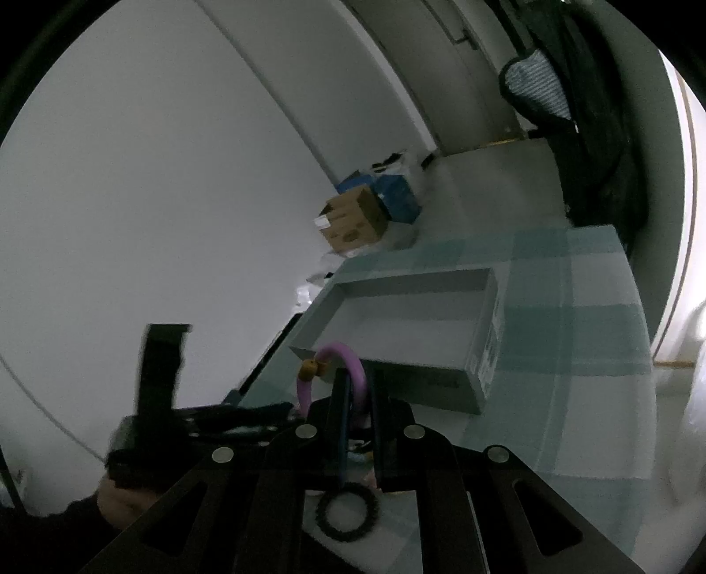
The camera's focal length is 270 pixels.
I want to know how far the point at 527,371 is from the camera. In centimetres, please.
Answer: 16.9
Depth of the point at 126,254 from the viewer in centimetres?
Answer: 65.8
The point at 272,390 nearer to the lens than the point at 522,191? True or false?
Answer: True.
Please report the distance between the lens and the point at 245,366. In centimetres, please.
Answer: 102.0
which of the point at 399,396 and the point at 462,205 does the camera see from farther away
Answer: point at 462,205
